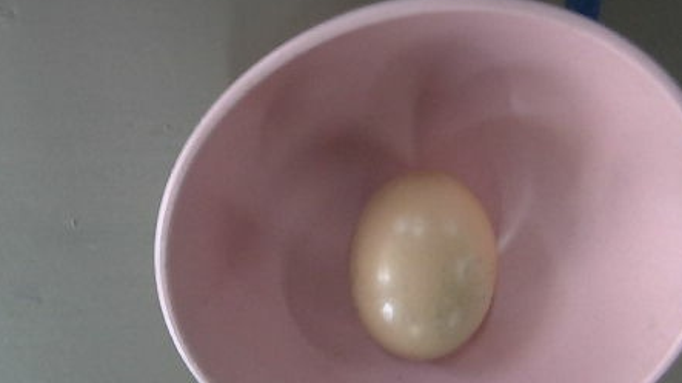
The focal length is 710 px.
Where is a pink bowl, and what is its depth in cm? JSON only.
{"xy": [244, 226], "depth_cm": 19.9}
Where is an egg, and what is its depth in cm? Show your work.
Position in the image: (424, 265)
Opposite edges: (424, 173), (424, 360)
Size in the image = 360 - 173 = 187 px
Real size ≈ 5.4 cm
Distance from the camera = focal length * real size / size in the image = 710 * 5.4 / 187 = 20.5 cm
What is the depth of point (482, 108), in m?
0.198
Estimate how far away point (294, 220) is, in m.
0.213
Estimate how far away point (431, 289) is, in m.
0.194
